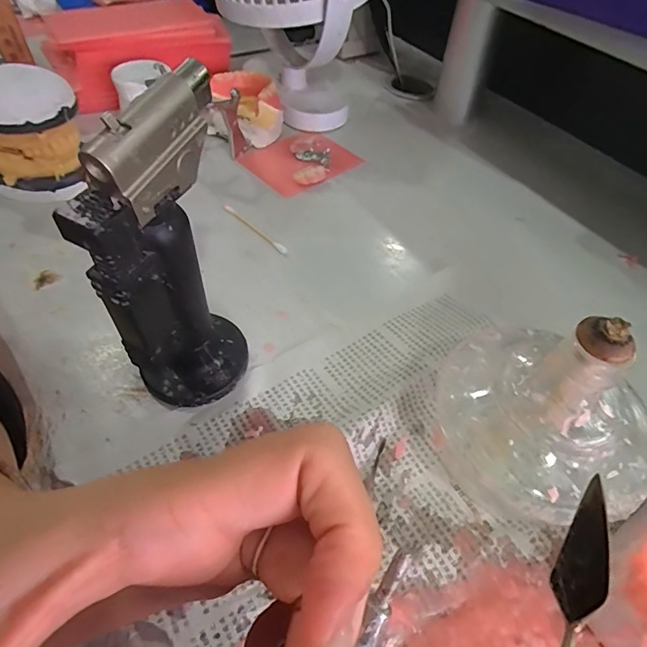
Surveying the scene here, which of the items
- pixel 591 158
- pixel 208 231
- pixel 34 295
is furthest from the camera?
pixel 591 158

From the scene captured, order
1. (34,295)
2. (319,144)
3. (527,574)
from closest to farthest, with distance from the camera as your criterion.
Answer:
(527,574)
(34,295)
(319,144)

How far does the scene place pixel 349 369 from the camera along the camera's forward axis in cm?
26.7

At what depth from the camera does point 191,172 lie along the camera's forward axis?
0.171 meters

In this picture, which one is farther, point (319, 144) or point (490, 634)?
point (319, 144)

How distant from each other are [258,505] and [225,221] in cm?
27.9

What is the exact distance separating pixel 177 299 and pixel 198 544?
127 millimetres

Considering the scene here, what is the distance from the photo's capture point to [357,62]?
0.580 metres

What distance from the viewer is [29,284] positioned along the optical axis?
0.969 feet

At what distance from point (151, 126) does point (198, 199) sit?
8.33 inches

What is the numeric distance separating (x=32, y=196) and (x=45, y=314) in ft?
0.391

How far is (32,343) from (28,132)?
0.151m

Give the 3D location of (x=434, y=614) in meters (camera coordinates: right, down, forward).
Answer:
(0.047, 0.124, 0.189)

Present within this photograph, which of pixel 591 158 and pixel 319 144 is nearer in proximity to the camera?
pixel 319 144

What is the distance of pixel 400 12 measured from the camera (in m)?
0.508

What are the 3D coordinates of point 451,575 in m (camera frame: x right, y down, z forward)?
(0.057, 0.112, 0.198)

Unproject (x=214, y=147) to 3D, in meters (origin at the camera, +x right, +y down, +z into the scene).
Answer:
(-0.101, -0.163, 0.412)

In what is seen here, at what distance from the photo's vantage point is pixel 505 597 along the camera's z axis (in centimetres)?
19.2

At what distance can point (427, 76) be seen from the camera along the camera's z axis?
617mm

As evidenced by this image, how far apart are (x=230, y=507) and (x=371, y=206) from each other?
322 mm

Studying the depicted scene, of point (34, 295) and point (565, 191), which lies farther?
point (565, 191)

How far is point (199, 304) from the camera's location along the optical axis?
0.220m

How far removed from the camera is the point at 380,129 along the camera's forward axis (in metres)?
0.471
